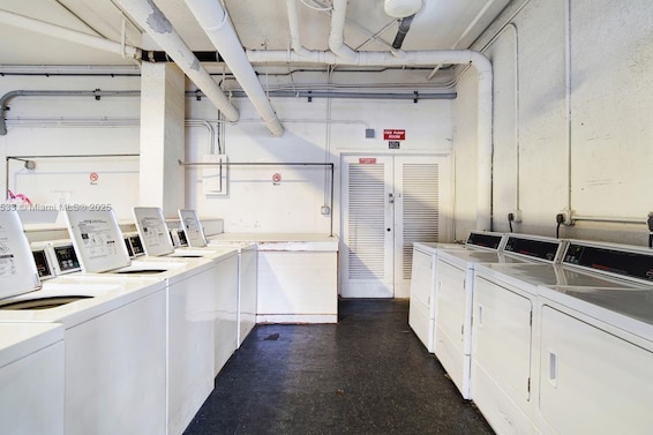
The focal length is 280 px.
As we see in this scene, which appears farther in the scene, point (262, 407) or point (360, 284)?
point (360, 284)

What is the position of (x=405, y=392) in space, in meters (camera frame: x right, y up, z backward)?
(0.51, -1.13, -1.84)

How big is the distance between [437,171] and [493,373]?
106 inches

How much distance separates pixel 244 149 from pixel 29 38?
7.86 feet

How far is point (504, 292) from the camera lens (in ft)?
4.58

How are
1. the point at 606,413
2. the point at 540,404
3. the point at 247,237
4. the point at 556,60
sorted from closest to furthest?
the point at 606,413 < the point at 540,404 < the point at 556,60 < the point at 247,237

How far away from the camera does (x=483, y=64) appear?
8.81ft

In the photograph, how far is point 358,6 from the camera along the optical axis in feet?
7.91

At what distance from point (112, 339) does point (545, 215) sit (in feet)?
8.70

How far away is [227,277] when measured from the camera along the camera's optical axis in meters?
2.13

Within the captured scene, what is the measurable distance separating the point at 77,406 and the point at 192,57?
2282 millimetres

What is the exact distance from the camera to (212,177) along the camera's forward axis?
366cm

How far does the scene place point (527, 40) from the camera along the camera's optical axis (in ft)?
7.25

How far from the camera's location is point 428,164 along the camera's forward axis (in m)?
3.70

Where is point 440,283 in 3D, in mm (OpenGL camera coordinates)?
(883, -505, -2171)

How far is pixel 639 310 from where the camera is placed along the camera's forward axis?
2.77ft

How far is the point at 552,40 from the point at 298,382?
3.02m

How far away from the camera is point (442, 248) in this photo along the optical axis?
2391mm

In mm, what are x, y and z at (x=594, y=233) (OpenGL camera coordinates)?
(1626, -95, -1667)

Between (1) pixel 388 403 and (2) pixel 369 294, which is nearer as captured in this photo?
(1) pixel 388 403

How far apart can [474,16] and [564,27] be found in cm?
95

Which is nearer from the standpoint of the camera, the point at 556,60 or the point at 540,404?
the point at 540,404

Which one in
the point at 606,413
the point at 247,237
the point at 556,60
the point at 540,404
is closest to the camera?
the point at 606,413
